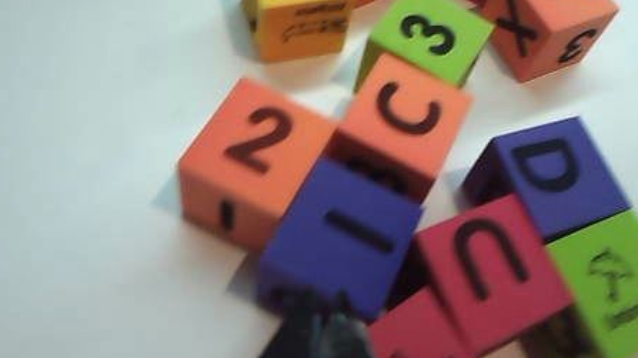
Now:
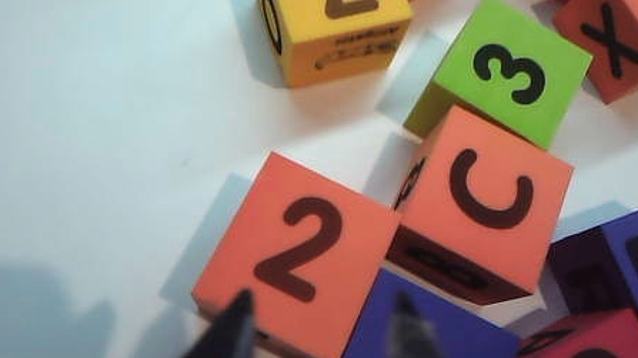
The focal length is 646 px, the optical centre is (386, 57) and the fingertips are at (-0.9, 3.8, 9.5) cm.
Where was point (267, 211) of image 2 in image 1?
[236, 115]
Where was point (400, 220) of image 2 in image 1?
[337, 126]
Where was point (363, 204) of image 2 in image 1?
[309, 114]
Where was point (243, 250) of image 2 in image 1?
[216, 139]
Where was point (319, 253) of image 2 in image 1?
[274, 143]
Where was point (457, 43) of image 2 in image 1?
[387, 14]
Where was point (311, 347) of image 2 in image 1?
[263, 200]
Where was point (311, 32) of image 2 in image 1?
[277, 1]
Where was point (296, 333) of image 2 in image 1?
[252, 191]
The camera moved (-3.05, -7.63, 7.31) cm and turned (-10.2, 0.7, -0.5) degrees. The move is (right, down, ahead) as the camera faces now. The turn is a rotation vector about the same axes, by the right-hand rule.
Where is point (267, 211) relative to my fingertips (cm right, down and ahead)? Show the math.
Same point in image 1: (236, 115)
Lens distortion: small
Without the rotation = (236, 115) rotated by (10.2, -0.7, 0.5) degrees = (228, -2)
Disparity in y = -2 - 211 = -213 px
Pixels from centre = -2 - 57 = -59 px
Depth = (focal length * move down - pixels from centre * move ahead) / disparity = (646 * (-7.63) - (-59) * 7.31) / (-213) = (-4928.98 - (-431.29)) / (-213) = -4497.69 / (-213) = 21.1 cm
Right of the camera = (x - centre x) * depth / focal length = (267 - 386) * 21.1 / 646 = -3.9 cm
Down from the camera = (y - centre y) * depth / focal length = (211 - 57) * 21.1 / 646 = 5.0 cm
Offset = (right, down, depth) - fingertips = (-3.9, 5.0, 21.1) - (-0.9, 3.8, 9.5) = (-3.0, 1.2, 11.6) cm
Between the fingers? no
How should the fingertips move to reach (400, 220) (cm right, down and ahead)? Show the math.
Same point in image 1: (337, 126)
Lens distortion: small
Without the rotation = (337, 126) rotated by (10.2, -0.7, 0.5) degrees = (329, 10)
Disparity in y = 10 - 220 = -210 px
Pixels from centre = 10 - 57 = -47 px
Depth = (focal length * move down - pixels from centre * move ahead) / disparity = (646 * (-7.63) - (-47) * 7.31) / (-210) = (-4928.98 - (-343.57)) / (-210) = -4585.41 / (-210) = 21.8 cm
Right of the camera = (x - centre x) * depth / focal length = (400 - 386) * 21.8 / 646 = 0.5 cm
Down from the camera = (y - centre y) * depth / focal length = (220 - 57) * 21.8 / 646 = 5.5 cm
Offset = (right, down, depth) - fingertips = (0.5, 5.5, 21.8) - (-0.9, 3.8, 9.5) = (1.4, 1.7, 12.3) cm
Between the fingers? no
